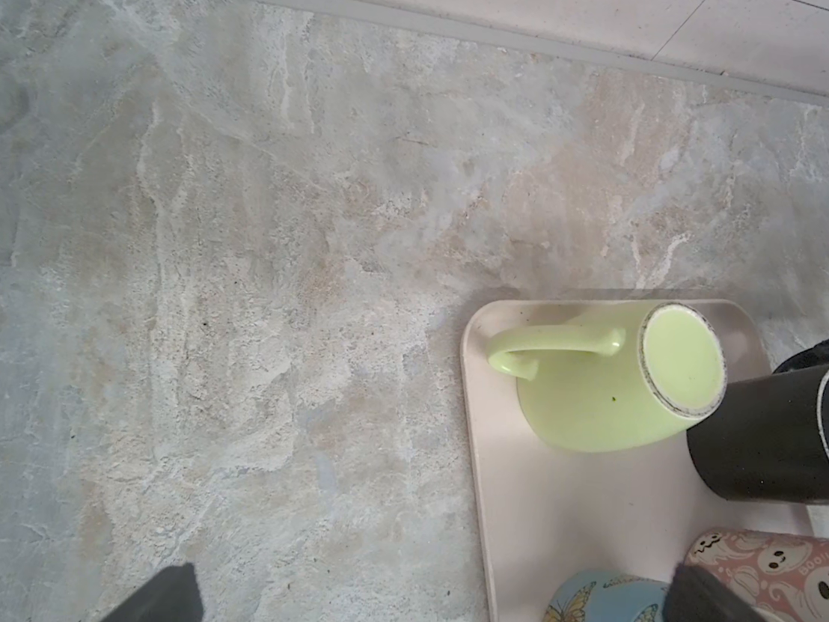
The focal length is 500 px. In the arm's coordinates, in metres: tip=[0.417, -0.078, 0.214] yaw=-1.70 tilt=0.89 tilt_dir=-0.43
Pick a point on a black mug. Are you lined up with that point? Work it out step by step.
Black mug: at (804, 437)
Where the gripper would land if lowered vertically: (310, 531)
Gap right in the picture ≈ 0.268 m
Gap up in the picture ≈ 0.047 m
Picture right, in the arm's axes = (cos(yaw), sin(yaw)) = (cos(-1.70), sin(-1.70)) = (-0.129, -0.992)
Picture up, in the arm's axes = (-sin(yaw), cos(yaw)) = (0.992, -0.129)
Move = gap right × picture right + gap up × picture up = 0.268 × (-0.129, -0.992) + 0.047 × (0.992, -0.129) = (0.012, -0.272) m
Target = tip + move = (0.417, -0.078) + (0.012, -0.272) = (0.429, -0.350) m
Length of the move = √(0.012² + (-0.272)²) = 0.272 m
Lined up (within 0.02 m)? 0.272 ≥ 0.02, so no
